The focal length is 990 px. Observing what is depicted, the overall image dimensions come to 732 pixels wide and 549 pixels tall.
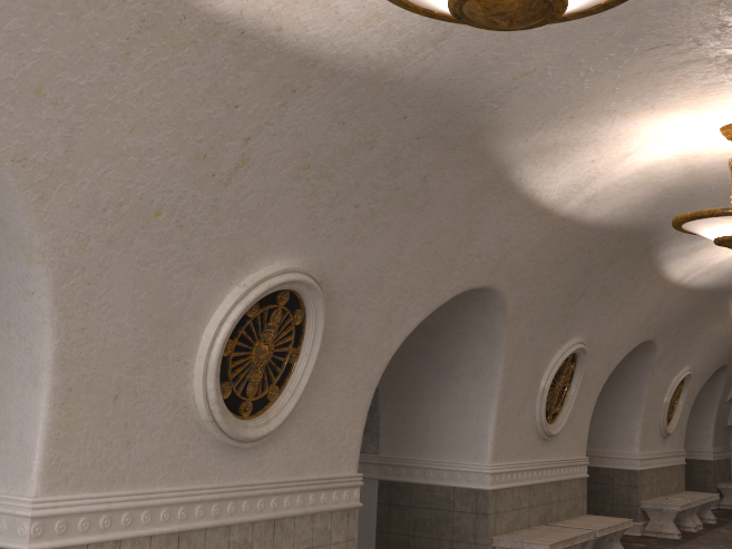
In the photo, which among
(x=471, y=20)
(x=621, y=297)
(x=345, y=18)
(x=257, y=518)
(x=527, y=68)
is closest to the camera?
(x=471, y=20)

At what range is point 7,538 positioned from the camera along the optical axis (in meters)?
4.99

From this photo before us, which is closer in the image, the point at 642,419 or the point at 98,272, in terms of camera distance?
the point at 98,272

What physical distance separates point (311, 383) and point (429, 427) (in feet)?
12.2

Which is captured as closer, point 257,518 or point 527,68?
point 527,68

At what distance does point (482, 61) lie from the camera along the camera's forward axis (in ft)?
18.9

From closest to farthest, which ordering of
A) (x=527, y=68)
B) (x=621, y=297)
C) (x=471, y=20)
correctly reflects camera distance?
(x=471, y=20) → (x=527, y=68) → (x=621, y=297)

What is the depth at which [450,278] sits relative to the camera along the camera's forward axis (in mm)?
8158

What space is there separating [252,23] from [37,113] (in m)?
1.07

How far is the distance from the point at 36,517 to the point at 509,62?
11.9 feet

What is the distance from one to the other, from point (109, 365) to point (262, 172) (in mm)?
1353

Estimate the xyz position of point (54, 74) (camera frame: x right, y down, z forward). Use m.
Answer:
(-1.32, -0.85, 4.16)

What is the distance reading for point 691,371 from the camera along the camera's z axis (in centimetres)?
1683

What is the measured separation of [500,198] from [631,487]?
9026 millimetres

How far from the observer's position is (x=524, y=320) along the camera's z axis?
990cm

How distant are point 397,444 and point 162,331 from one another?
5.51 metres

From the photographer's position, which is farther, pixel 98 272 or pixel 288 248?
pixel 288 248

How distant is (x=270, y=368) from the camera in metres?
6.90

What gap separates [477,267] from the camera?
8.40 metres

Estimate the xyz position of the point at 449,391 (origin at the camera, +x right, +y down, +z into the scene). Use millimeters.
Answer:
(872, 1220, 10369)

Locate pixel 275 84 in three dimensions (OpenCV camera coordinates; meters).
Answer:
(-0.47, -0.98, 5.08)

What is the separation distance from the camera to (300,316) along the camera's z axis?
6.62 metres

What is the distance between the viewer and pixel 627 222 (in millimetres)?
9632
